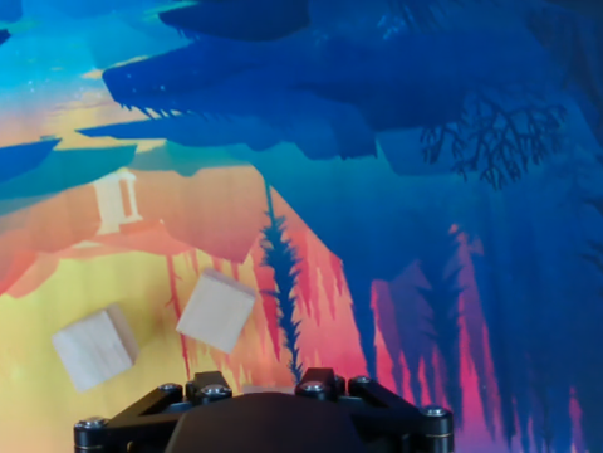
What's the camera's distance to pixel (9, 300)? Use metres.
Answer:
Approx. 0.293 metres.
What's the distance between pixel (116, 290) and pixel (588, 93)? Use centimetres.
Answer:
Approx. 27.6 centimetres.
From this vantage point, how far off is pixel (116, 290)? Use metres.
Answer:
Approx. 0.299 metres.
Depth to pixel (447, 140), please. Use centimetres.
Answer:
Approx. 31.2 centimetres.
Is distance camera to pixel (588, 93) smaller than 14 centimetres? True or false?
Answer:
False.
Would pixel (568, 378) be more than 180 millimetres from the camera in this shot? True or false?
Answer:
True.
